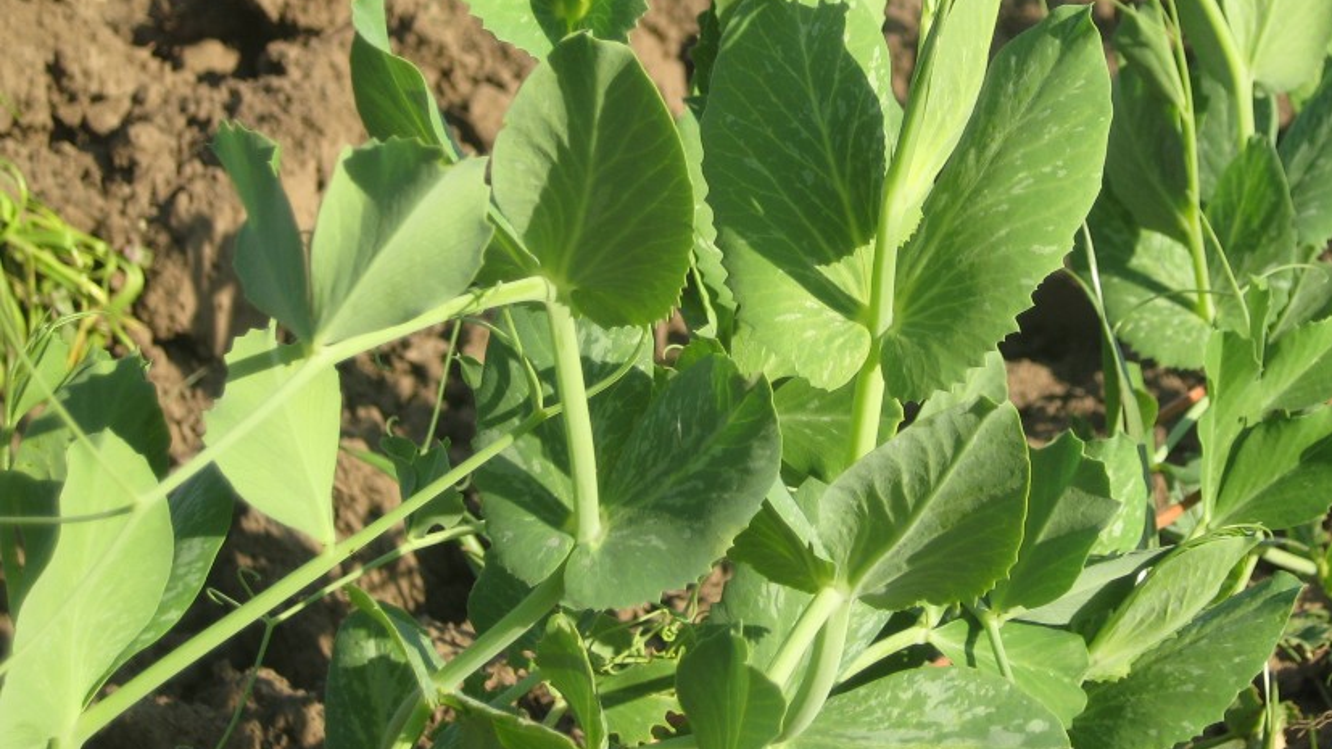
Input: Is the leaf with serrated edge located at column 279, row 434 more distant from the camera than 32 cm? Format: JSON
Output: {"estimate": true}
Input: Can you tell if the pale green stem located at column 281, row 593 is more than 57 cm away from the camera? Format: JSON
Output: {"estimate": false}
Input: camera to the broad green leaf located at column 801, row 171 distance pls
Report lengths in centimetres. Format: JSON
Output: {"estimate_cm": 46.6}
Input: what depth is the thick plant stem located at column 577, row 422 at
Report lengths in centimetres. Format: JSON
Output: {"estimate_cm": 44.8}
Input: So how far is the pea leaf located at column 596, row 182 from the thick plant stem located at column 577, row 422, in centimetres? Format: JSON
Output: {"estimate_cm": 4.5}
